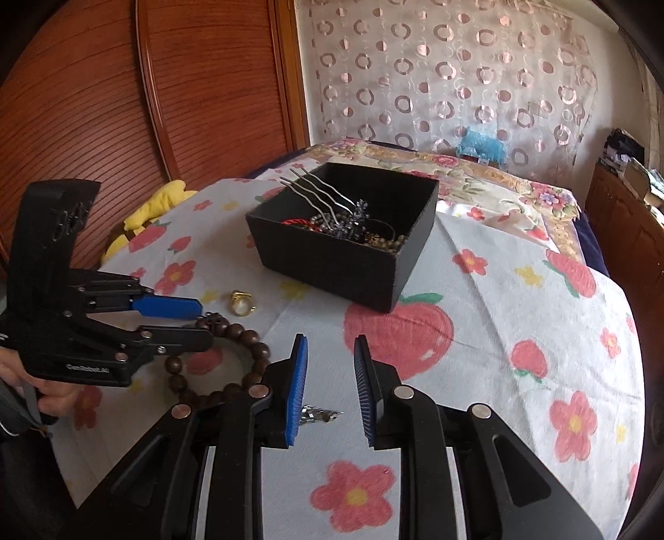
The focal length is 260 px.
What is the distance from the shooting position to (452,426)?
0.209 feet

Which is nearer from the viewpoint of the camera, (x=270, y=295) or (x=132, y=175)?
(x=270, y=295)

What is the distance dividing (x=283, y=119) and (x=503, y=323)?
135.8 centimetres

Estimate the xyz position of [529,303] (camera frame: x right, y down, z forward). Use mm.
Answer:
(170, 20, 170)

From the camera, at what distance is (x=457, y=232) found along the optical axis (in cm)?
24.5

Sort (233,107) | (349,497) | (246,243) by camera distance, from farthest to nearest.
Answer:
(233,107) > (246,243) > (349,497)

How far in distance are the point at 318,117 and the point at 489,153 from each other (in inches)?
57.62

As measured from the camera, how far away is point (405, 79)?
140.8 cm

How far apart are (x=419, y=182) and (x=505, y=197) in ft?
3.105

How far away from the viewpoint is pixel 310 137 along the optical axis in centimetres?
212.4

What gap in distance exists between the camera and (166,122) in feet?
2.059

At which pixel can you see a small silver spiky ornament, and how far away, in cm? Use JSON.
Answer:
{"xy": [319, 413], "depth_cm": 13.6}

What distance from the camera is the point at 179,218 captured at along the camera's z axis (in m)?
0.344

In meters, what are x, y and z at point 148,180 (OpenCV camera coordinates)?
(-0.651, -0.358, 0.693)

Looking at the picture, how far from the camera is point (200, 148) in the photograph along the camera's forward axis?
80.8 cm

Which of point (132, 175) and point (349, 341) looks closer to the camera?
point (349, 341)

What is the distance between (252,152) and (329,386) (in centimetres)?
117.4

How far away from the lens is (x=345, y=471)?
0.110m
